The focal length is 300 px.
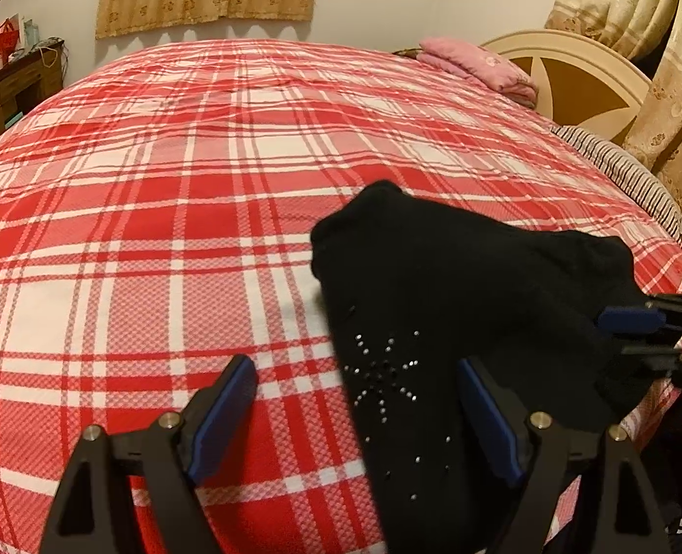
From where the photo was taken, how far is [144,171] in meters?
0.19

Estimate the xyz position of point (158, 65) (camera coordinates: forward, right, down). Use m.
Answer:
(0.442, -0.404, -0.460)

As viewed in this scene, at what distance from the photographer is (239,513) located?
8.1cm

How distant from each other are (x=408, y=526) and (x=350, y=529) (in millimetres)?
23

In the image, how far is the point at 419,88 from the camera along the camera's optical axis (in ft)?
1.87

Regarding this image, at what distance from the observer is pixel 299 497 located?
91mm

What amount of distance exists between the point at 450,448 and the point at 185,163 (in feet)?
0.82

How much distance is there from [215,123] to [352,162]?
15.0 centimetres

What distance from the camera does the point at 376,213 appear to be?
137 mm

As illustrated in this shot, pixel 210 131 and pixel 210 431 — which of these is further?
pixel 210 131

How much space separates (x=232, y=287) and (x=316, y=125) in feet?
0.71

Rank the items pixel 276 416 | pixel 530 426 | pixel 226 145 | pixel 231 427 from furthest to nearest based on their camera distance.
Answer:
pixel 226 145 > pixel 276 416 > pixel 231 427 > pixel 530 426

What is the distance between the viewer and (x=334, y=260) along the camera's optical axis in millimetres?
133

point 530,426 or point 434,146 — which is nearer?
point 530,426

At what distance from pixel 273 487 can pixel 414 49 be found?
2.17m

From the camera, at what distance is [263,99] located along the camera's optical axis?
1.064 ft

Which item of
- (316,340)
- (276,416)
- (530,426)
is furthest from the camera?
(316,340)

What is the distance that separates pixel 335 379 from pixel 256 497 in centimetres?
6.2

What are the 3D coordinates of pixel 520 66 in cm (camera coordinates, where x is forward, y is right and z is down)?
(114.8, 98.7, -118.7)

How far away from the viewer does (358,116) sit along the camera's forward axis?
0.33 meters

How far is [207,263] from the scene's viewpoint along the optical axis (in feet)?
0.48

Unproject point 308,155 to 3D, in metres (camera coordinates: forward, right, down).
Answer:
(0.239, -0.028, -0.102)

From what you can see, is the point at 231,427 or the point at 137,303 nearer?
the point at 231,427
